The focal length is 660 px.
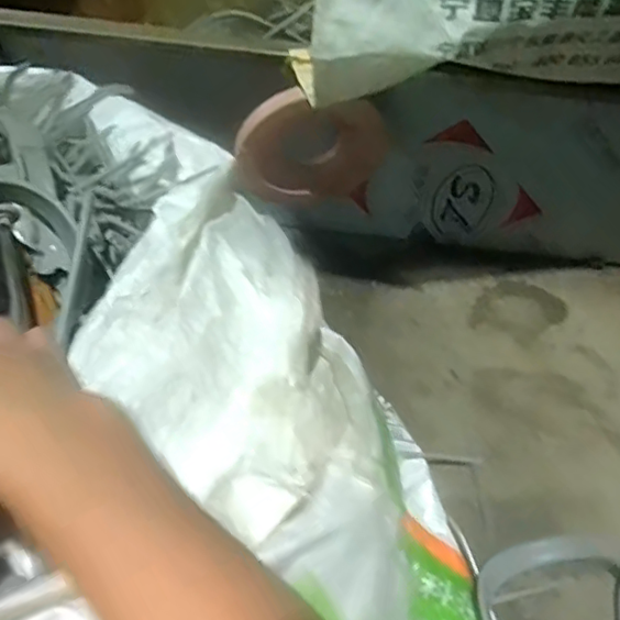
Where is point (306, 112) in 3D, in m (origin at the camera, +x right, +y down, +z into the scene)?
(-0.004, -0.189, 0.629)

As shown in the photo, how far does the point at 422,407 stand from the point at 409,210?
0.798 ft

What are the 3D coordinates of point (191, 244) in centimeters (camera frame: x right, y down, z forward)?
(-9.1, -5.1, 50.8)

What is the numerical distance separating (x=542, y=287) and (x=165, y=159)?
49.0cm

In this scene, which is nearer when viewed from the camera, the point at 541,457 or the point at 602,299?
the point at 541,457

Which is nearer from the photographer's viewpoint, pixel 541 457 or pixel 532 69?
pixel 532 69

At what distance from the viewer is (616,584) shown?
0.620 m

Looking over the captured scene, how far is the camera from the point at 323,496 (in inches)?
14.00

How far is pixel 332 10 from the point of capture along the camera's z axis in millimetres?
498

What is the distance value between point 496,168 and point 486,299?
16.1cm

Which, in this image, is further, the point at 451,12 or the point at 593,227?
the point at 593,227

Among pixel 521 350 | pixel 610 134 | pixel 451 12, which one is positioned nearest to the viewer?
pixel 451 12

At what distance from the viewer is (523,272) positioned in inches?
32.59

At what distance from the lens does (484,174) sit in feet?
2.436

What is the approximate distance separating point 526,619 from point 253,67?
65.3 cm

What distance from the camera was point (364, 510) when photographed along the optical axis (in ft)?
1.220

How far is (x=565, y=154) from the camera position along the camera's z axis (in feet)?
2.286

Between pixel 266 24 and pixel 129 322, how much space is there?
1.527ft

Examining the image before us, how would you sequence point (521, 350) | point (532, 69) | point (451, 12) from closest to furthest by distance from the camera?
1. point (451, 12)
2. point (532, 69)
3. point (521, 350)

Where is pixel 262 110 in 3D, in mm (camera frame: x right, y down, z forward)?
(-44, -185, 608)

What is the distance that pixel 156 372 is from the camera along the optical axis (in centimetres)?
44.0

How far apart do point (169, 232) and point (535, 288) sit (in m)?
0.500

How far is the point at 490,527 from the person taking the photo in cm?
65.5
